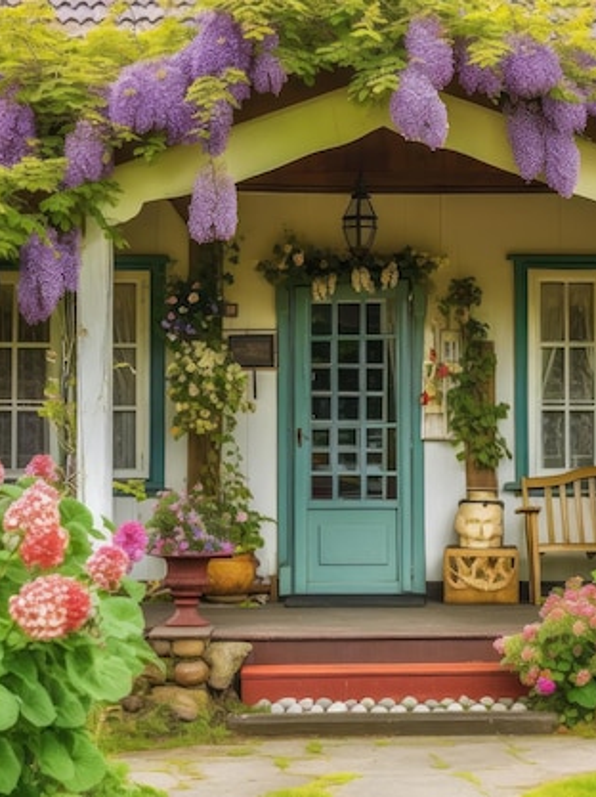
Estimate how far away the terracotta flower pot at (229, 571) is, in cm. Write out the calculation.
Edges: (206, 573), (256, 573)
Actual size ≈ 30.0 cm
Apparent size = 256 − 206 = 50 px
Focal length ≈ 1490 px
Depth = focal length × actual size / apparent size = 1490 × 30.0 / 50 = 894.0 cm
